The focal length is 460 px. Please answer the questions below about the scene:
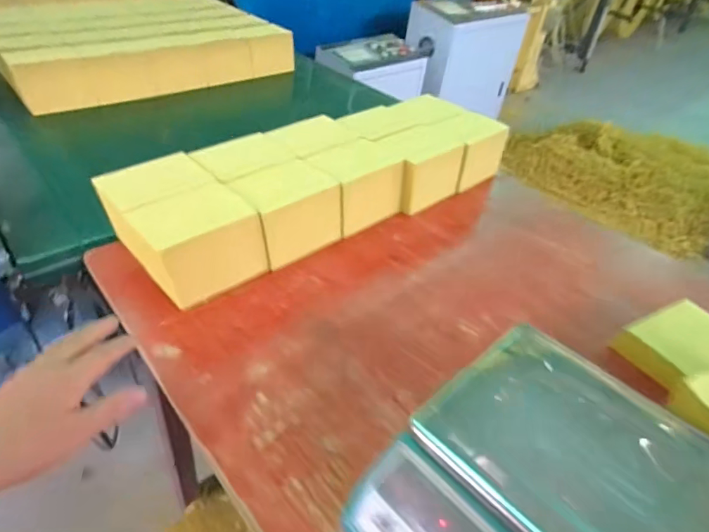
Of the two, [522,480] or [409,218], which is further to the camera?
[409,218]

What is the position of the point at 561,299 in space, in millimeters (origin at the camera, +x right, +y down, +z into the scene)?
(331, 54, 771)

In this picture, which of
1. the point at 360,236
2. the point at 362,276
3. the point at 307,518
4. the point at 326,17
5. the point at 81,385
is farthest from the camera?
the point at 326,17

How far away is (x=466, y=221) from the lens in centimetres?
94.6

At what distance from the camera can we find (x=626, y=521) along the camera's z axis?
0.420 metres

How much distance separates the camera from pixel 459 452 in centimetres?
45.9

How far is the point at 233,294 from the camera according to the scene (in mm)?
704

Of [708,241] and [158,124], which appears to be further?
[708,241]

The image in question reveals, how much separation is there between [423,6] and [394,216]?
6.068 ft

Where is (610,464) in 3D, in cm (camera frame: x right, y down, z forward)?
(23.7, 18.4, 45.0)

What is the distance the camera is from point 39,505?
116.5cm

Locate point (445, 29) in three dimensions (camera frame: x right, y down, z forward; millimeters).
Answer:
(431, -1133, 2253)

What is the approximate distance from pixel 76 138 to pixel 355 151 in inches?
32.73

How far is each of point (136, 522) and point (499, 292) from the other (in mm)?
1130

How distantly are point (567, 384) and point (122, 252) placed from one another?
0.635 metres

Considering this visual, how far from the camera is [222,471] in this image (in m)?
0.490

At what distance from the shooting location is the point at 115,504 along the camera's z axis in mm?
1213

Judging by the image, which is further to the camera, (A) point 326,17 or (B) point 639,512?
(A) point 326,17

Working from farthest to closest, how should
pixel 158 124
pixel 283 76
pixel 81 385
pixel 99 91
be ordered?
pixel 283 76 → pixel 158 124 → pixel 99 91 → pixel 81 385

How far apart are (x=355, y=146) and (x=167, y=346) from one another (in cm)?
49.5

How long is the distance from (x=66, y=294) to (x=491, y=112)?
2348 millimetres

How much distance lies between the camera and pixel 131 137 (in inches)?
50.90

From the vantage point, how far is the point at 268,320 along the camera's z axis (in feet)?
2.214
